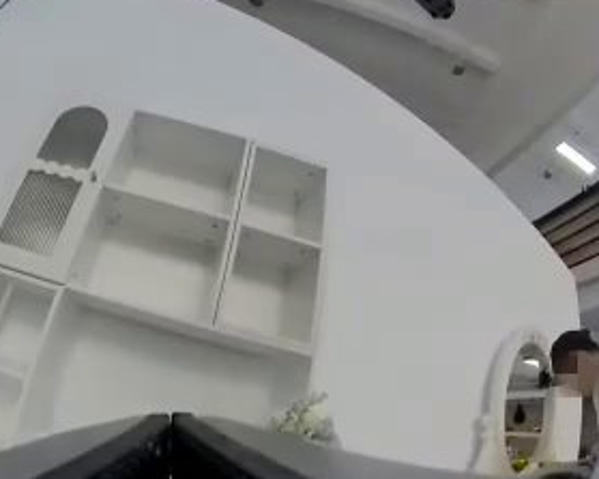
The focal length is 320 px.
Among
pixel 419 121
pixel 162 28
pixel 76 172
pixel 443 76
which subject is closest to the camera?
pixel 76 172

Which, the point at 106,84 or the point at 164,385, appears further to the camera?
the point at 106,84

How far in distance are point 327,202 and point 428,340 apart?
72.2cm

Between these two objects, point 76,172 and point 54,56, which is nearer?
point 76,172

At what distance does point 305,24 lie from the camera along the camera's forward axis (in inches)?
181.03

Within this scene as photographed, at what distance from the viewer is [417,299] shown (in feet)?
4.620

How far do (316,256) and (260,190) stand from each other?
16.12 inches

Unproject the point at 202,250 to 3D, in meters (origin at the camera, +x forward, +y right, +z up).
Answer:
(1.114, -0.333, -0.037)

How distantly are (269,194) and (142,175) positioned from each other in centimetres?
50.9

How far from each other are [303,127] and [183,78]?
0.637m

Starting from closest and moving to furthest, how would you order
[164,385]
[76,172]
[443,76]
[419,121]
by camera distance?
[76,172]
[164,385]
[419,121]
[443,76]

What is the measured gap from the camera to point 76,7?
4.978 ft

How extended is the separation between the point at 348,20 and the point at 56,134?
4.979m

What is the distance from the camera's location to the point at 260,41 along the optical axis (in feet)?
5.841

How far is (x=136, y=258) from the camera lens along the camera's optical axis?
1.002 m

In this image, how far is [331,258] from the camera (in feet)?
4.338

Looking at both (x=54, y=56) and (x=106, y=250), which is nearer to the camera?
(x=106, y=250)

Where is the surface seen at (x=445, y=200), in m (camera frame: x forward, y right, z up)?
(1.718, 0.737, 0.192)

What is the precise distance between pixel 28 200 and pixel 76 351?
1.721 feet

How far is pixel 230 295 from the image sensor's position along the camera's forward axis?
1108 mm

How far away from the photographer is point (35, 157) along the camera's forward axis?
72.6cm

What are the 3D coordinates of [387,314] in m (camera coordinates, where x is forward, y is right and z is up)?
(1.324, 0.350, -0.286)

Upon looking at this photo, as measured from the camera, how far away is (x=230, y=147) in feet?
3.652
